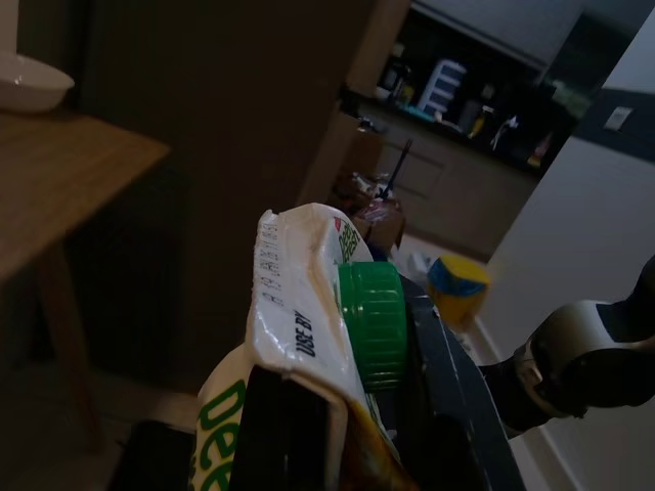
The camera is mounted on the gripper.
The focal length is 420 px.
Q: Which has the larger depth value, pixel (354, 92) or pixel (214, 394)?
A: That would be pixel (354, 92).
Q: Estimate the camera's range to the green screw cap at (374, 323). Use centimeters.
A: Roughly 7.7 cm from the viewpoint.
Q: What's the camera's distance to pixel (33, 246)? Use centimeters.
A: Maybe 40.1 cm.
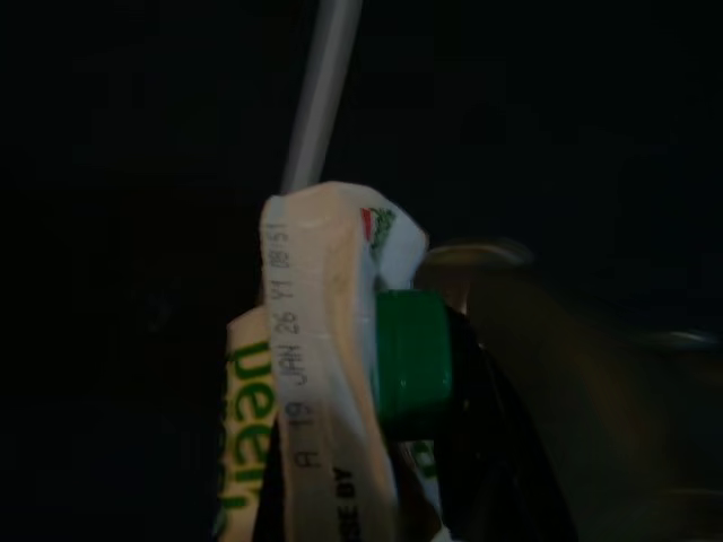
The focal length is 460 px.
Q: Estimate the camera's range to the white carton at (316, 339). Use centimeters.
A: Roughly 7.5 cm from the viewpoint.
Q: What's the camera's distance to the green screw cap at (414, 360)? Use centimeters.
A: Maybe 7.7 cm.
